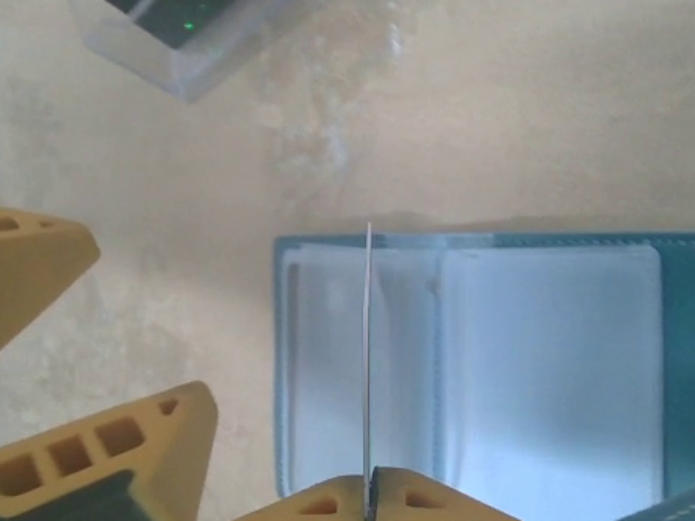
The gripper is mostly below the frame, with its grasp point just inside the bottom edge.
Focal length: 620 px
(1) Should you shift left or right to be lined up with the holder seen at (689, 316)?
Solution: right
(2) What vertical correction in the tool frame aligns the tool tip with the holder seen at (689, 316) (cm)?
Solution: 0.5 up
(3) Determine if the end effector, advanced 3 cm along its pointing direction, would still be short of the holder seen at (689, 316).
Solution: yes
